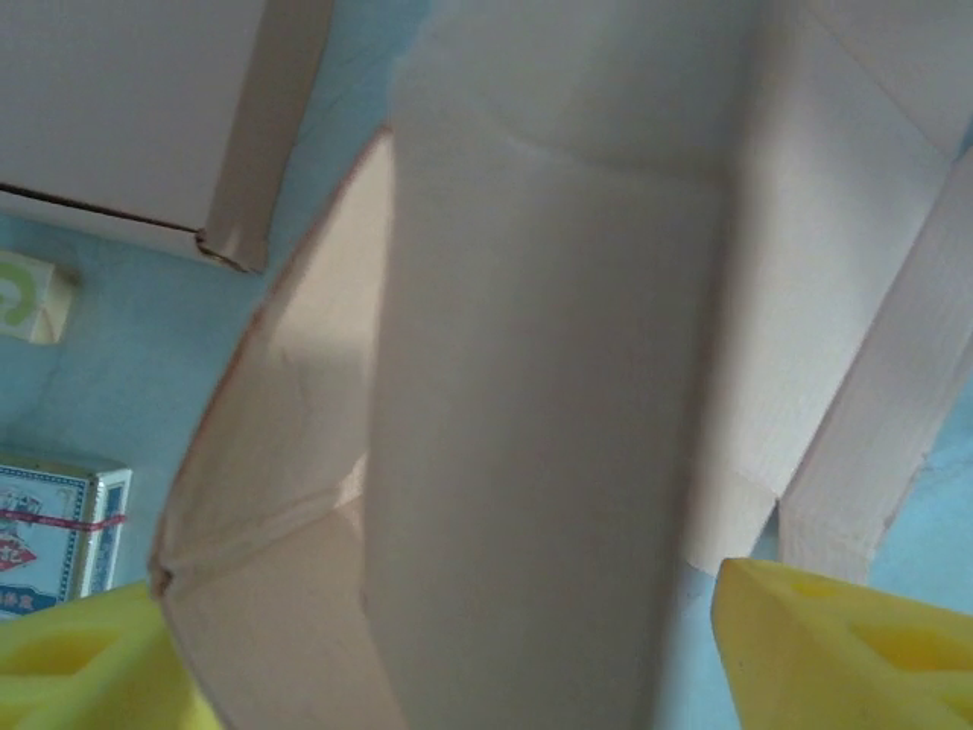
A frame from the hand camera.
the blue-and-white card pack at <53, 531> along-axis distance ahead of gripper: 9 centimetres
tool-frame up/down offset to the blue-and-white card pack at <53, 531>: 6 centimetres down
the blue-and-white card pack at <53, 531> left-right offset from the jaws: 14 centimetres to the left
